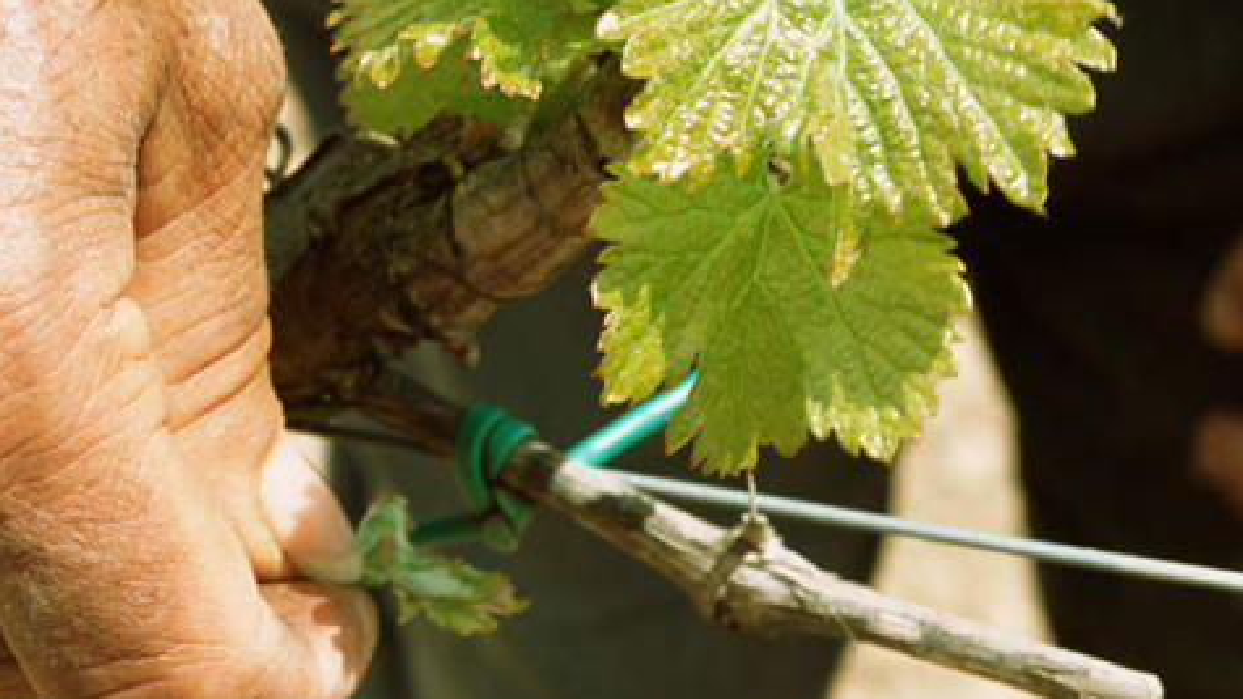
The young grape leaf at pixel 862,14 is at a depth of 13.5 inches.
